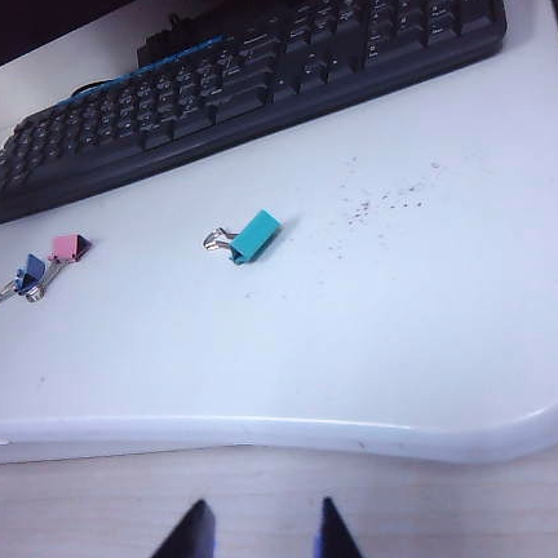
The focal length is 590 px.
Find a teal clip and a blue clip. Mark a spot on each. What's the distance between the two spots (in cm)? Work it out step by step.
Teal clip: pixel (246, 244), depth: about 28.0 cm
Blue clip: pixel (27, 277), depth: about 36.5 cm
Offset across the image: about 14.7 cm
Depth offset = 36.5 - 28.0 = 8.5 cm
Straight-line distance = sqrt(offset across the image^2 + depth offset^2) = sqrt(14.7^2 + 8.5^2) = 17.0 cm
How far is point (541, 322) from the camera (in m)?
0.19
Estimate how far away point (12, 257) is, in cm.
41.6
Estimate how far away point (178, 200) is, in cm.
37.2
